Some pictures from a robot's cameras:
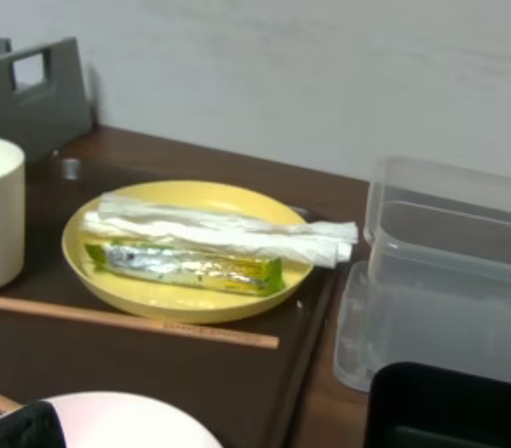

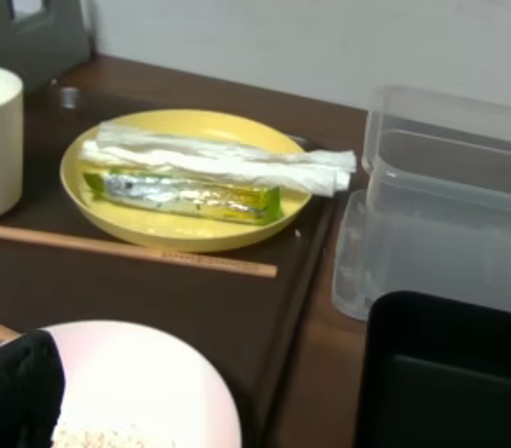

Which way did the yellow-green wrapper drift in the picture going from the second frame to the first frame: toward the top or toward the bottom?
toward the bottom
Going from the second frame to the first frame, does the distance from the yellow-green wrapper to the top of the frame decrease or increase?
increase
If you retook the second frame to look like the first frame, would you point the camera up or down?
up
